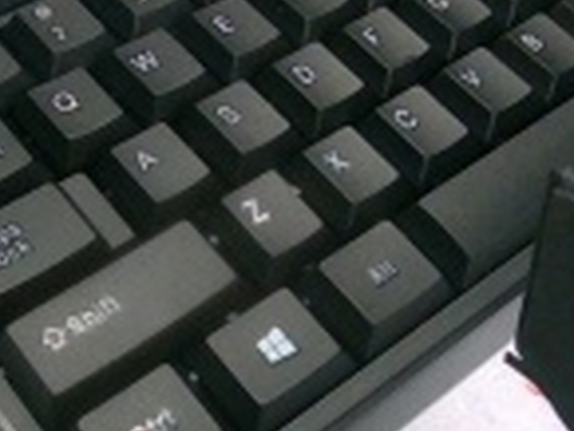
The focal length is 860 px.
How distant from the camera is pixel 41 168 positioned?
0.150 m

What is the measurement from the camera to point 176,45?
166 mm

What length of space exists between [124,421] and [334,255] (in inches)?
1.81

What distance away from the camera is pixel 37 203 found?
13.9cm

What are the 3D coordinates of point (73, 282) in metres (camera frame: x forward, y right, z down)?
(0.137, -0.035, 0.011)

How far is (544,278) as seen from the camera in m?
0.106

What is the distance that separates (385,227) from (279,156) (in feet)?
0.078

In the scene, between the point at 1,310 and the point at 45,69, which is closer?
the point at 1,310

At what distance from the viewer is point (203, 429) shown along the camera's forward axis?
0.403 ft

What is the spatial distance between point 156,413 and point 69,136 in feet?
0.173

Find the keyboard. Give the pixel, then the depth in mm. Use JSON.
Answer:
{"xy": [283, 85], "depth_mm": 167}

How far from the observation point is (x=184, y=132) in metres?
0.160

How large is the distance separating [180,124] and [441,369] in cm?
6.5

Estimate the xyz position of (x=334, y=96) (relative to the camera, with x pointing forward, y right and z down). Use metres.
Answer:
(0.165, 0.008, -0.022)

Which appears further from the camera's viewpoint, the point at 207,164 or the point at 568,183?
the point at 207,164

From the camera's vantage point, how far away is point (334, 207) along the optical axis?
0.154 meters

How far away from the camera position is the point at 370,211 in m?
0.156

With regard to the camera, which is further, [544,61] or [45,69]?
[544,61]
